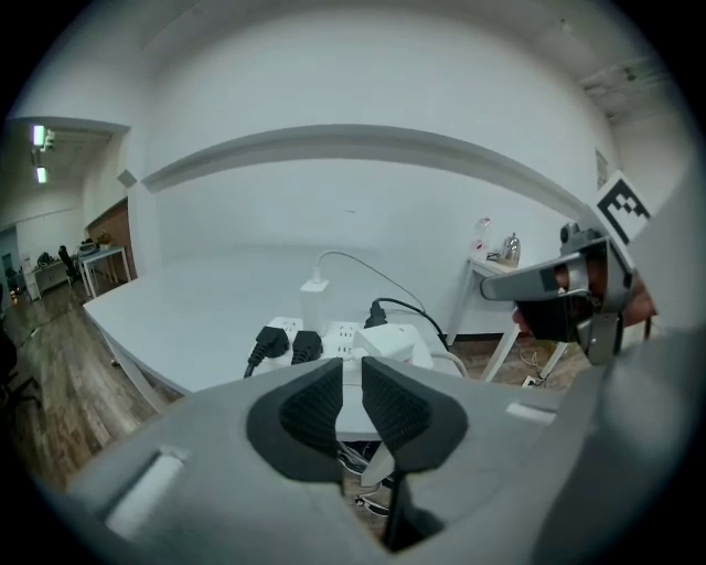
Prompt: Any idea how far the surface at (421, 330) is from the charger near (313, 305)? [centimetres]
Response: 20.3 centimetres

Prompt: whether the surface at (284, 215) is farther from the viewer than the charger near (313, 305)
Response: Yes

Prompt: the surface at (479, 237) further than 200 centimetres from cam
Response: No

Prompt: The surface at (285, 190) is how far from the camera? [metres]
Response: 1.035 metres

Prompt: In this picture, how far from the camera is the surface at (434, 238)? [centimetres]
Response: 106.5 centimetres

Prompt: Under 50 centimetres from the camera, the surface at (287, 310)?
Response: Yes

